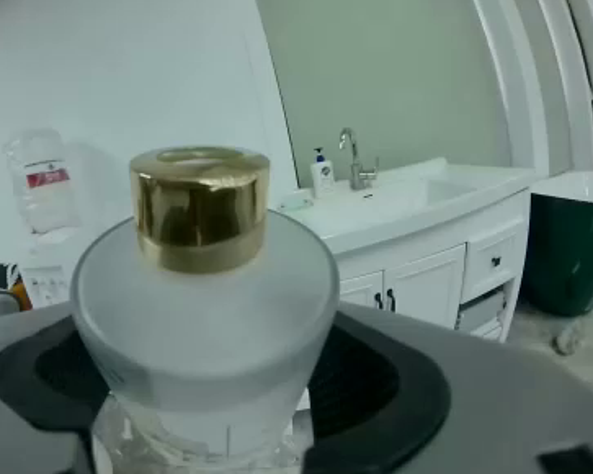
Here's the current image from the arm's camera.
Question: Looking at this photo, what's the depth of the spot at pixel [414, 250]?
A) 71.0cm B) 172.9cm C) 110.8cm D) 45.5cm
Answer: A) 71.0cm

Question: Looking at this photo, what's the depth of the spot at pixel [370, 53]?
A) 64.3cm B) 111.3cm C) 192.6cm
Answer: B) 111.3cm

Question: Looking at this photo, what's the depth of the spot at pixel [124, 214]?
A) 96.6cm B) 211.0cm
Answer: A) 96.6cm

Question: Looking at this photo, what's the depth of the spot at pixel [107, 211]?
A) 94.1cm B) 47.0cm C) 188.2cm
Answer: A) 94.1cm

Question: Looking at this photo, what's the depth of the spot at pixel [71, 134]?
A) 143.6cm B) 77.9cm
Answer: B) 77.9cm

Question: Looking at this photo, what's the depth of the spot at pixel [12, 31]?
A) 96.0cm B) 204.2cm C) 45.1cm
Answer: C) 45.1cm

